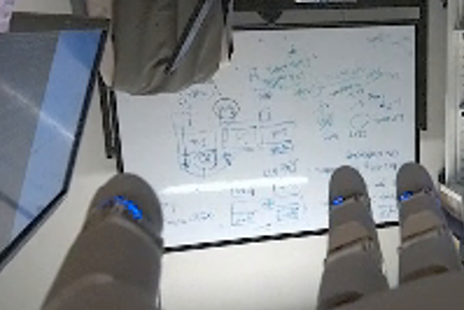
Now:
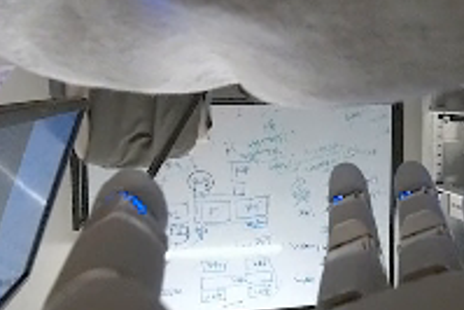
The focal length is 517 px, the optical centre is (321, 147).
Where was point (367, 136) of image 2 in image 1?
[390, 59]
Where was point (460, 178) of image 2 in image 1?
out of view
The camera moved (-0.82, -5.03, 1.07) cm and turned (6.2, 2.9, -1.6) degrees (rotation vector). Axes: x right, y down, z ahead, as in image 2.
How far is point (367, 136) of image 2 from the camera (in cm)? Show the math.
In image 1: (390, 59)
Lens distortion: small, but non-square pixels can throw off triangulation
Depth ≈ 206.4 cm
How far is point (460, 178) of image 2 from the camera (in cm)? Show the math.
In image 1: out of view, so can't triangulate
Depth ≈ 222.7 cm
